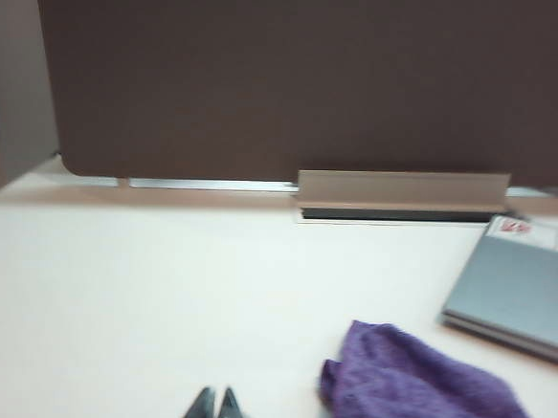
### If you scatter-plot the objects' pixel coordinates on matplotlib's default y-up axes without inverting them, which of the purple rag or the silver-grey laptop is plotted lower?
The silver-grey laptop

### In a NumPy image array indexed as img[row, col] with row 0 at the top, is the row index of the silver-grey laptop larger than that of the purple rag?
No

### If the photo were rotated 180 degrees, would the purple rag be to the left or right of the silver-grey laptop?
Right

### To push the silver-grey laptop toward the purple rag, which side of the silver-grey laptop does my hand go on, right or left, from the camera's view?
Right

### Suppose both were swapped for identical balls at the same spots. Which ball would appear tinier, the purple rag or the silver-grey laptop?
The silver-grey laptop

